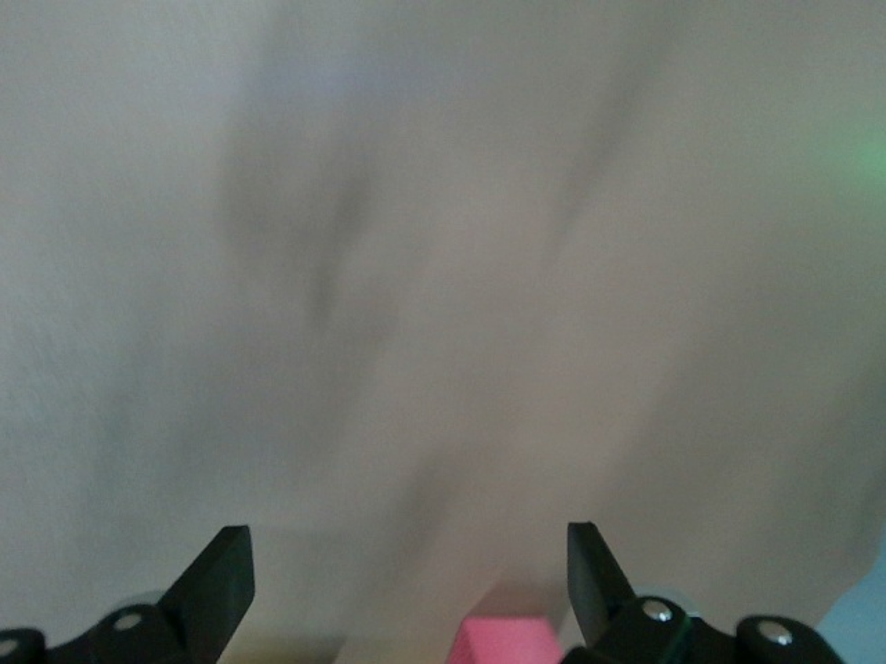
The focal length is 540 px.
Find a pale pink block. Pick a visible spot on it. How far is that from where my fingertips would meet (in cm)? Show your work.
Where the fingertips would meet: at (410, 529), depth ≈ 16.4 cm
Pale pink block: at (503, 639), depth ≈ 32.8 cm
Ahead = object depth − fingertip depth = 32.8 − 16.4 = 16.4 cm
Right of the fingertips ≈ 4.6 cm
Down from the fingertips ≈ 12.9 cm
Distance = √(ahead² + right² + down²) = √(16.4² + 4.6² + 12.9²) = 21.4 cm
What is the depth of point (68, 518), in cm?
21.1
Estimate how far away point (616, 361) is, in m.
0.286
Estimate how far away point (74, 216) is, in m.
0.170
